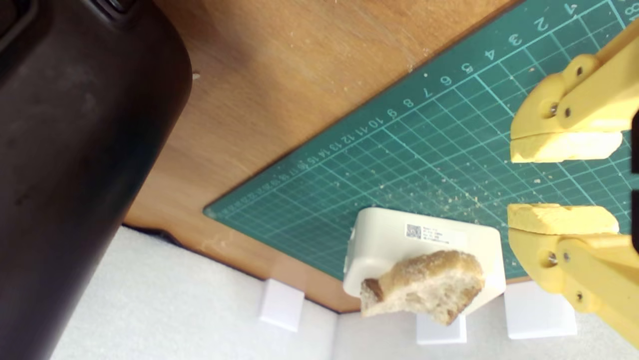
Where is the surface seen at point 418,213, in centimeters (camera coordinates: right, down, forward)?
(11.3, 2.6, 38.2)

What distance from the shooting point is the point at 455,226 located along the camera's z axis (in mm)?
377

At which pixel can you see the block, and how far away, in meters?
[395, 240], 0.366 meters

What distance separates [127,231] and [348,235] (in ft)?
1.05

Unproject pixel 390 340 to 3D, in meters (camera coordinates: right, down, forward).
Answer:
(0.133, 0.246, 0.604)

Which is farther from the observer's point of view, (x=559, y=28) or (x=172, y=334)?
(x=172, y=334)

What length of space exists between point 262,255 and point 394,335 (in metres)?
0.25

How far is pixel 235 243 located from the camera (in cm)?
54.1

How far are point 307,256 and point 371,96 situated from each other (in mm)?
308

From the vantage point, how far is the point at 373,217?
37.9 cm

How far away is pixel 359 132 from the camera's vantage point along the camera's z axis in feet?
0.98

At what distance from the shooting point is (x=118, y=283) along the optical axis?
0.50 meters

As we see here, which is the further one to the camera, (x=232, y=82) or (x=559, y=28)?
(x=232, y=82)

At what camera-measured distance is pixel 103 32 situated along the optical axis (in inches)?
6.92

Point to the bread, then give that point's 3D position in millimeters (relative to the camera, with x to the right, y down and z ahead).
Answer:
(424, 287), at (102, 87, 328)

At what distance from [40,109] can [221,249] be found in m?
0.44

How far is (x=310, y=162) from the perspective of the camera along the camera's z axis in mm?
344

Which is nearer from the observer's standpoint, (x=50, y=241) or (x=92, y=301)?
(x=50, y=241)

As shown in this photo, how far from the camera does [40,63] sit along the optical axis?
151mm
